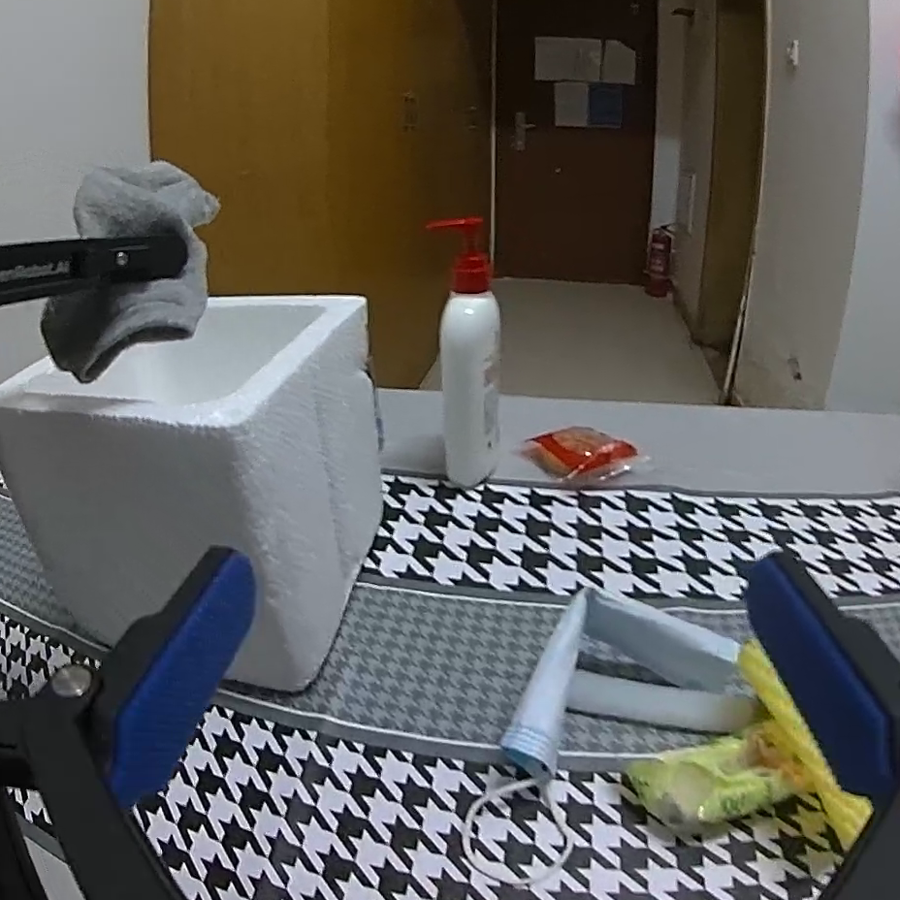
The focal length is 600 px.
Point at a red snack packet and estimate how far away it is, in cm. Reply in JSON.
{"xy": [582, 452], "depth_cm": 46.2}
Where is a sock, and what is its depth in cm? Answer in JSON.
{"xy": [142, 307], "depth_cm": 20.7}
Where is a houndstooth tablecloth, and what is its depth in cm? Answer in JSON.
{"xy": [402, 819], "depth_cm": 20.8}
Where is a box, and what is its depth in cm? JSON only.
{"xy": [189, 460], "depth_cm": 20.9}
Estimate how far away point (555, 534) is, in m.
0.40
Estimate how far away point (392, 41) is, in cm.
168.1
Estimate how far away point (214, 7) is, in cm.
122.6
